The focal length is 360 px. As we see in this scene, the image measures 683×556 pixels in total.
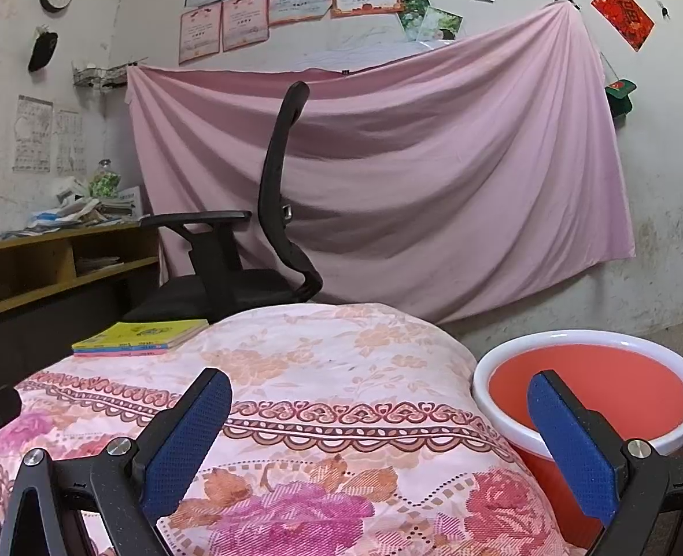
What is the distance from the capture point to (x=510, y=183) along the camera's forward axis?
112.0 cm

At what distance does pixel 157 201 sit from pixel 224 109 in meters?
0.411

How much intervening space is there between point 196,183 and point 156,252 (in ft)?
0.949

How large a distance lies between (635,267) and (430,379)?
1.485 m

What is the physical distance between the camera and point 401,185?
3.777 feet

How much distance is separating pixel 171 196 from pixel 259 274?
0.488 metres

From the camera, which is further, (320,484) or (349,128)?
(349,128)

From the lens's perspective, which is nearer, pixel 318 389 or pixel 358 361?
pixel 318 389

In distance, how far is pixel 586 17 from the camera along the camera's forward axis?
38.23 inches

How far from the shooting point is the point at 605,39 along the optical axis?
97.9 cm

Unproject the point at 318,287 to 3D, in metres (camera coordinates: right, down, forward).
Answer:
(-0.063, 0.026, 0.967)

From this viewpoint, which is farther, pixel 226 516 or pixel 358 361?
pixel 358 361

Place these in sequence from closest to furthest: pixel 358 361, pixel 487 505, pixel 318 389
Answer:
pixel 487 505 < pixel 318 389 < pixel 358 361

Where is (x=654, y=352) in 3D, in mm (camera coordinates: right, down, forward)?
(395, 101, 315)

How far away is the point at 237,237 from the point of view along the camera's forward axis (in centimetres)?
120.9

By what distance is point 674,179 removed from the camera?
1059 millimetres

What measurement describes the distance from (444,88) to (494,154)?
0.291 meters

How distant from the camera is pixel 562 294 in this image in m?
1.220

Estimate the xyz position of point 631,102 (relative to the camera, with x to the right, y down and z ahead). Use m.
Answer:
(1.253, -0.772, 1.024)

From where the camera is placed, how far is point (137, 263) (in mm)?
1097

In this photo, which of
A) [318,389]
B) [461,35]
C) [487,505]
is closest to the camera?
[487,505]

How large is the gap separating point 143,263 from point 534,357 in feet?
3.960

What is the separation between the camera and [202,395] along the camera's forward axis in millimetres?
95
